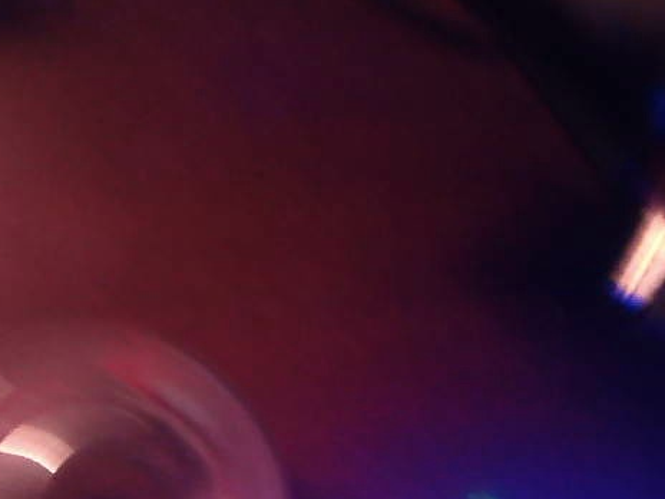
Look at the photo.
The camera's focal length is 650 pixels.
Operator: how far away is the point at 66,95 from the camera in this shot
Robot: 9.8 in.
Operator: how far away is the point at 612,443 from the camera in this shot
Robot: 10.8 in.
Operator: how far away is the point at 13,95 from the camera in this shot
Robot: 9.5 in.
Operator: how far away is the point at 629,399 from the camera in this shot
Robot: 11.2 in.
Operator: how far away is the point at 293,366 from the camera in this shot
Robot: 9.6 in.
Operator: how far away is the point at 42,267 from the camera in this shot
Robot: 8.9 in.
